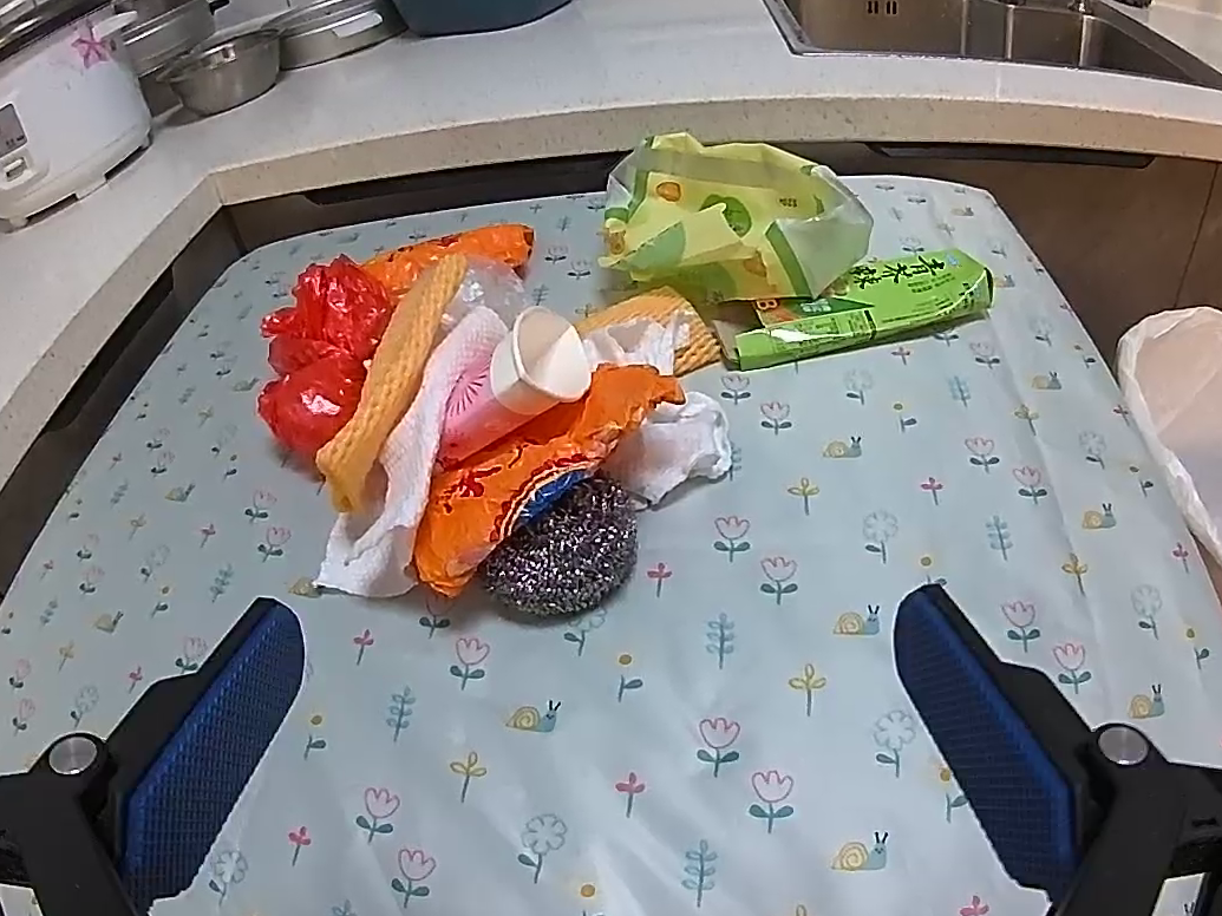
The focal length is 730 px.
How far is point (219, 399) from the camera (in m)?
0.466
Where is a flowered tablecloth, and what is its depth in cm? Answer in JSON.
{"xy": [592, 870], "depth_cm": 21.7}
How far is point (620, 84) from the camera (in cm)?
59.9
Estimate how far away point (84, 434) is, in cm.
45.6
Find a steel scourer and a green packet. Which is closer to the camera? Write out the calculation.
Steel scourer: at (561, 555), depth ≈ 28.8 cm
Green packet: at (863, 311), depth ≈ 39.7 cm
Comparison: 28.8 < 39.7
Closer to the camera: steel scourer
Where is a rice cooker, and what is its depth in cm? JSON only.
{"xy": [41, 100], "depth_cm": 57.4}
